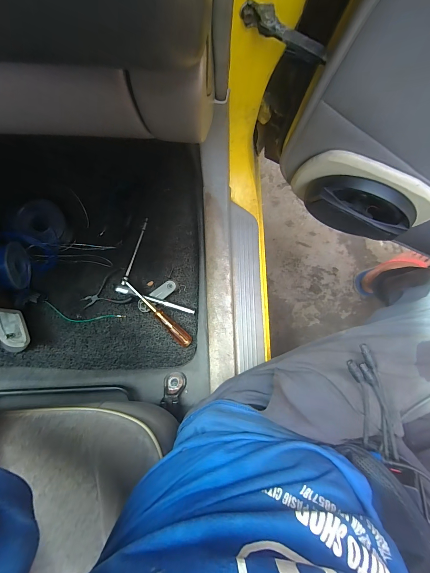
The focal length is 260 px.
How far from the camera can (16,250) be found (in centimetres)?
54.7

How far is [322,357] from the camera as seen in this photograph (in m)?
0.369

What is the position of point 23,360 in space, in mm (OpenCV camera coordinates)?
(-433, 166, 587)

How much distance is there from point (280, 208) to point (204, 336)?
1.726 ft

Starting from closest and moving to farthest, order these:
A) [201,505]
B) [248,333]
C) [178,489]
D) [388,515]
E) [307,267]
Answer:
[201,505], [178,489], [388,515], [248,333], [307,267]

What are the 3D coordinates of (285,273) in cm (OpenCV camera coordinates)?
(22.4, -4.2, 82.8)

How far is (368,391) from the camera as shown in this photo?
33.3 centimetres

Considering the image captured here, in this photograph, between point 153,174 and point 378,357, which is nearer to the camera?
point 378,357

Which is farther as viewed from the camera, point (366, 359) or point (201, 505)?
point (366, 359)

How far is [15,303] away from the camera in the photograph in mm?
572

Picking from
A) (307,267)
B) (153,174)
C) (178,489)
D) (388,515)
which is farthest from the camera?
(307,267)

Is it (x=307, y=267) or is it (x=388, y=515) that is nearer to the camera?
(x=388, y=515)

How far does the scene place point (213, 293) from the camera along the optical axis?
506mm

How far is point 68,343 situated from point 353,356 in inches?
22.98

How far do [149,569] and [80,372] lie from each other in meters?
0.484

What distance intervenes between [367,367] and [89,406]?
0.386m

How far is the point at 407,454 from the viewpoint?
1.250 ft

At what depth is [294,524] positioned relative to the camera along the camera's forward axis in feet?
0.732

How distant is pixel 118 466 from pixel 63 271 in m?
0.427

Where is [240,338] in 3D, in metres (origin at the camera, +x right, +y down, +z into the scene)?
(0.050, 0.104, 0.517)

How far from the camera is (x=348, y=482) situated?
0.305 metres

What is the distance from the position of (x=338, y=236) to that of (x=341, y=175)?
19.89 inches

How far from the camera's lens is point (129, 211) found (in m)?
0.613
